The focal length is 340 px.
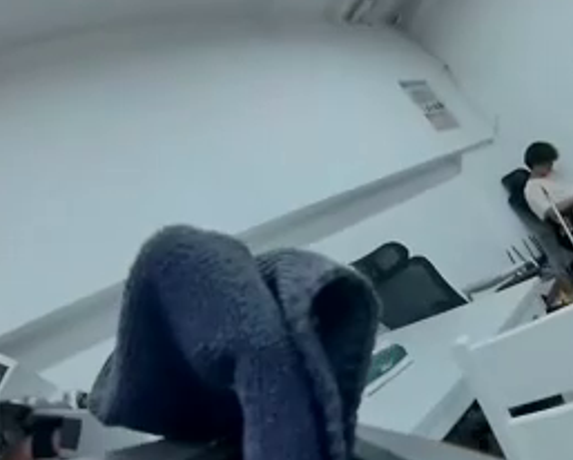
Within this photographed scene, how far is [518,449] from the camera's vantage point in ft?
1.110

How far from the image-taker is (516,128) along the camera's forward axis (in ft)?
8.732

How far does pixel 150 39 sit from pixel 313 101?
3.556 feet

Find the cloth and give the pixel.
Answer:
[253, 360]

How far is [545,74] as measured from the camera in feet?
7.526

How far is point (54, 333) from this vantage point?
114.7 centimetres

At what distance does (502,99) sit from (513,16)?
735 millimetres

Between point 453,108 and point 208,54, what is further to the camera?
point 453,108

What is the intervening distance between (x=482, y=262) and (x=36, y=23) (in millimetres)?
3179

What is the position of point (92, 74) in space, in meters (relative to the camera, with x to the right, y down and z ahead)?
(-1.046, -0.849, 1.644)

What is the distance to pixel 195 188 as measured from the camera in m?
1.542

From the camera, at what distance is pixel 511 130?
8.884ft

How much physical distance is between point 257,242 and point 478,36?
2.795 metres

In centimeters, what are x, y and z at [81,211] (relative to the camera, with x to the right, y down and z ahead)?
(-85.8, -9.1, 131.6)

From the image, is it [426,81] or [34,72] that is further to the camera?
[426,81]

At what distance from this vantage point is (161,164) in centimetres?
154.1

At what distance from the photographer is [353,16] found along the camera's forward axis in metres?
2.803

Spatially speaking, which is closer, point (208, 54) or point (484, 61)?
point (208, 54)
